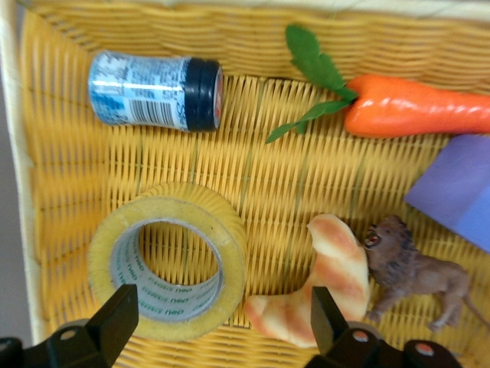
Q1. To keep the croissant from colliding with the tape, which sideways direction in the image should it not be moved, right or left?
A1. Left

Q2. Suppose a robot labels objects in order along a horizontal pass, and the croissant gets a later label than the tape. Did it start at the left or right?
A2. Left

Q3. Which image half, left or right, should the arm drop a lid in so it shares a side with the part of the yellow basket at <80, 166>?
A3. Left

